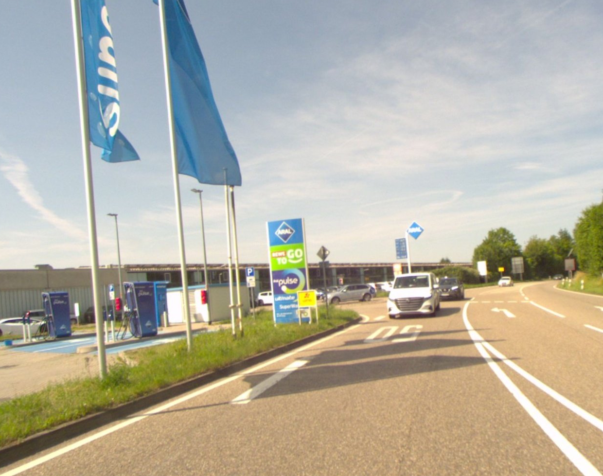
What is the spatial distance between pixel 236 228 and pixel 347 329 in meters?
5.58

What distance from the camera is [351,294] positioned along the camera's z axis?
1563 inches

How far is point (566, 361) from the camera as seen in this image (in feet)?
25.5

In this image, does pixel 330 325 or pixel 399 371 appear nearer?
pixel 399 371

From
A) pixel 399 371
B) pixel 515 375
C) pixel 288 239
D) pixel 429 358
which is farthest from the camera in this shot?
pixel 288 239

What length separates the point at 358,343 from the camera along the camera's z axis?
1168 centimetres

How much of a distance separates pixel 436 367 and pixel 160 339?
13069 millimetres

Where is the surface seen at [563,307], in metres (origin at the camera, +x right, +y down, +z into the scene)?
(12.93, 3.36, 20.07)

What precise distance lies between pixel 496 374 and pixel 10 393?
9.96 meters

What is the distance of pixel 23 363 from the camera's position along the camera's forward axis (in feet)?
52.5

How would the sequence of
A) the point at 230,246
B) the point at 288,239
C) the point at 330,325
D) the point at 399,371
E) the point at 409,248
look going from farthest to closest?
the point at 409,248, the point at 288,239, the point at 330,325, the point at 230,246, the point at 399,371

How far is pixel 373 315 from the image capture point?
21.4 metres

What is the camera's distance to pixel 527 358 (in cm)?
817

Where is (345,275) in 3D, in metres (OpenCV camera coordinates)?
(7.35, 6.10, 68.79)

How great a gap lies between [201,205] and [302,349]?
11611 millimetres

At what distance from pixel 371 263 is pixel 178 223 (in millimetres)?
69618

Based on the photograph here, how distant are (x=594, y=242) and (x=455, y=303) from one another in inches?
1107

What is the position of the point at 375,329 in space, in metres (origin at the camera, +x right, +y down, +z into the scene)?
(2.64, 3.19, 14.95)

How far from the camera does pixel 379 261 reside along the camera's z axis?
7799cm

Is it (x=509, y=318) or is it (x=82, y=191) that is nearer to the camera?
(x=82, y=191)

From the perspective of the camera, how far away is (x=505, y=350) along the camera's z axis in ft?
30.0

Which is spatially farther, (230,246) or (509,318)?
(509,318)

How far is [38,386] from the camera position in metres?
10.6
